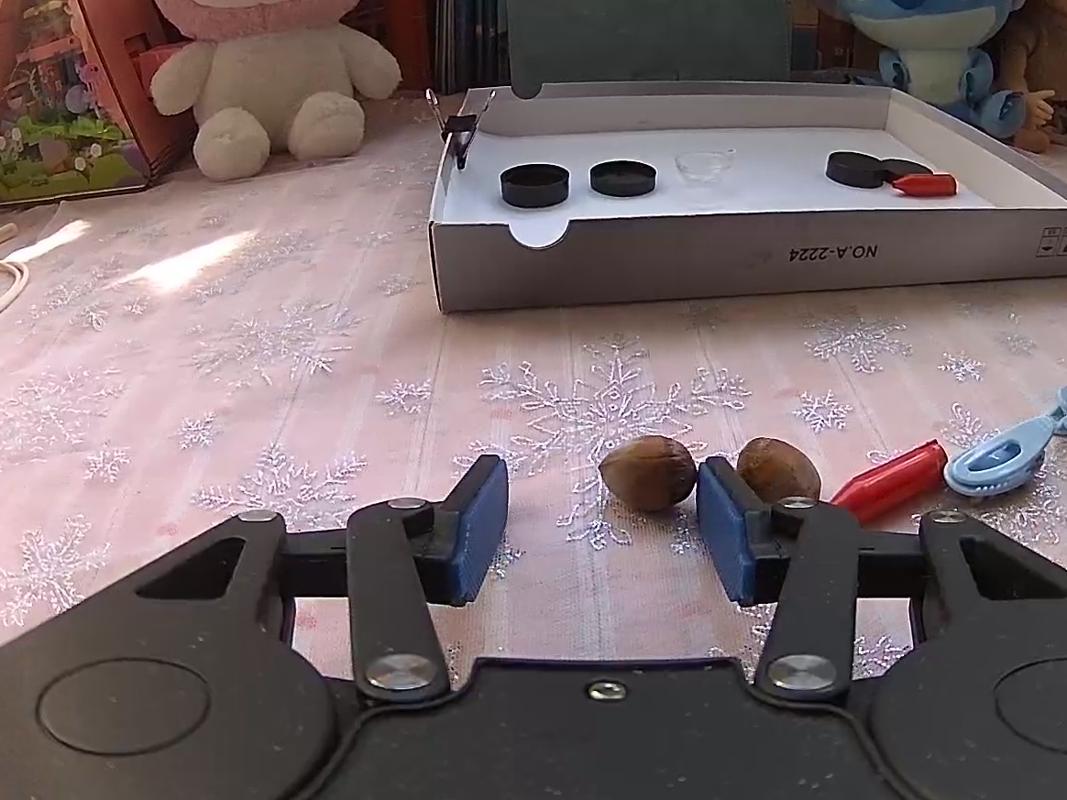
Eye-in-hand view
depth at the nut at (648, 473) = 16.0cm
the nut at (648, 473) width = 2.1cm
